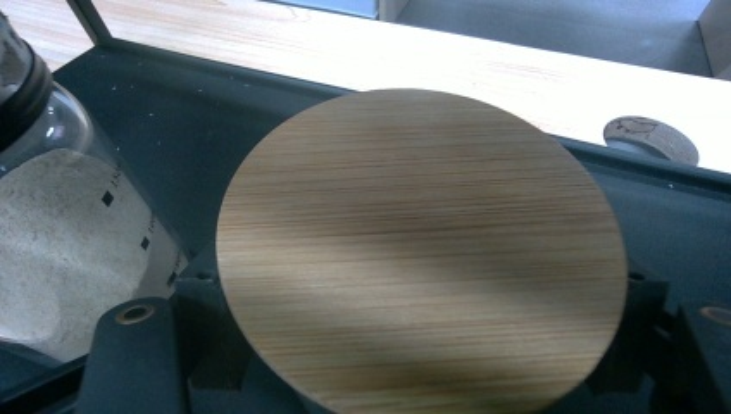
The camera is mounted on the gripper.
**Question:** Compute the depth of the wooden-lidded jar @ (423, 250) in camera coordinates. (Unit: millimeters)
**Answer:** Roughly 53 millimeters from the viewpoint.

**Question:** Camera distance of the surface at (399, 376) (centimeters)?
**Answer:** 4.4 centimeters from the camera.

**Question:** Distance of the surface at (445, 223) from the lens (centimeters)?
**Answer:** Approximately 5.6 centimeters.

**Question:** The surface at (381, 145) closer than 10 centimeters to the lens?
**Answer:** Yes.

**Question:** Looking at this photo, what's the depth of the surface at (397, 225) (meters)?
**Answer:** I'd say 0.056 meters.

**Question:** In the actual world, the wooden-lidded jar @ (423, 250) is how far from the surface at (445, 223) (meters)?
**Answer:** ~0.006 meters

